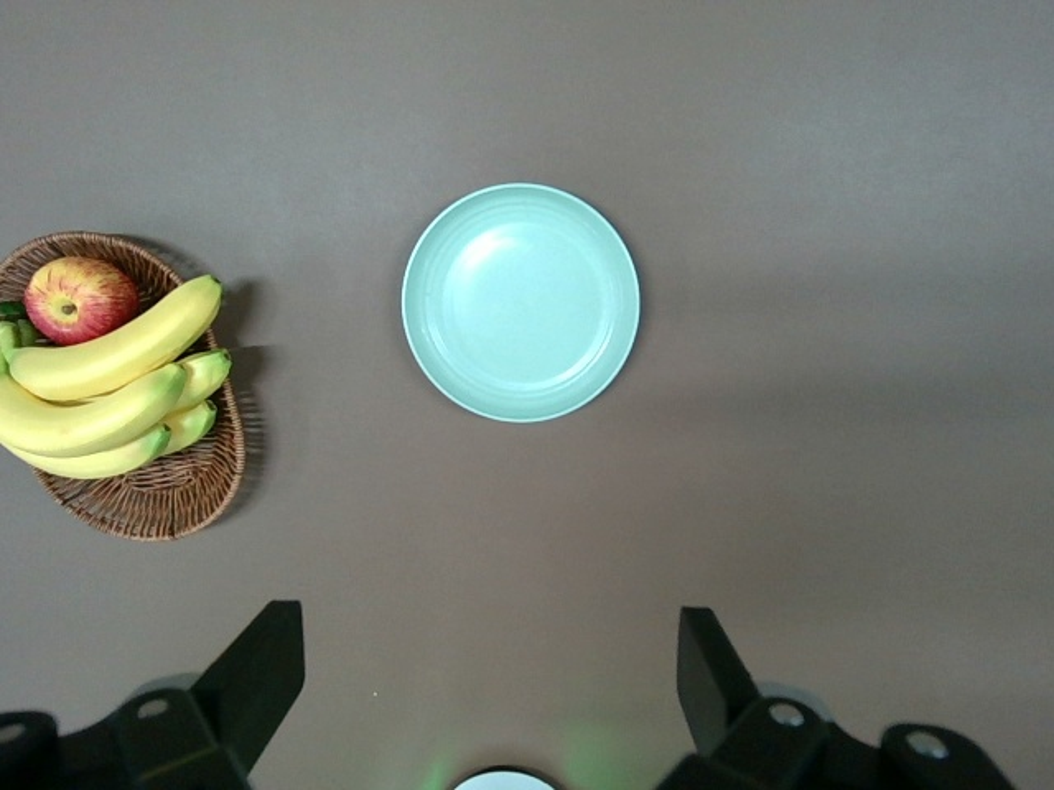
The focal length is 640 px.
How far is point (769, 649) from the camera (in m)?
0.64
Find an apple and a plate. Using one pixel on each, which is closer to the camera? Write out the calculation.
Apple: pixel (78, 300), depth: about 49.7 cm
Plate: pixel (521, 292), depth: about 55.0 cm
Compare the depths: 49.7 < 55.0
Closer to the camera: apple
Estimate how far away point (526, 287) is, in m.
0.55
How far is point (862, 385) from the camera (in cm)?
56.9
